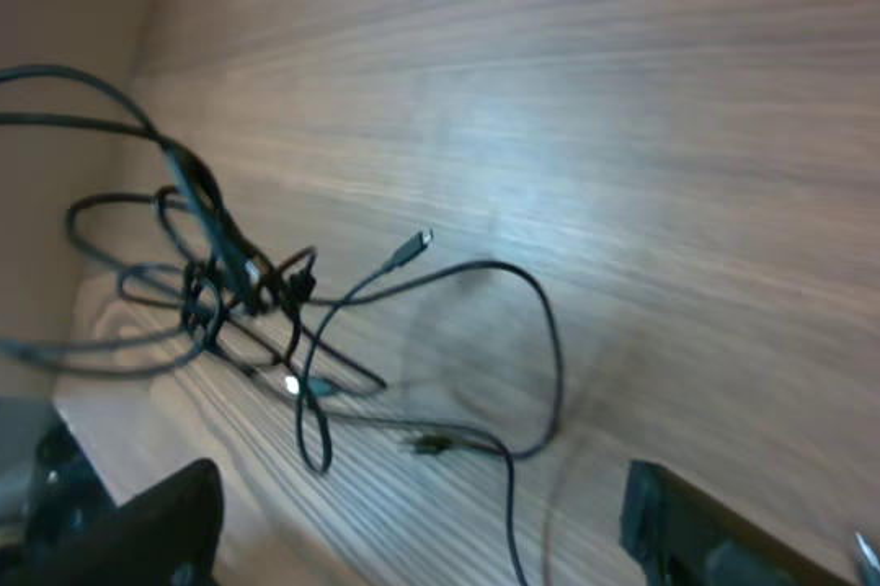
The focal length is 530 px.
[INFO] sideways alignment to the small connector located at (415, 245): Left: 1.2 cm
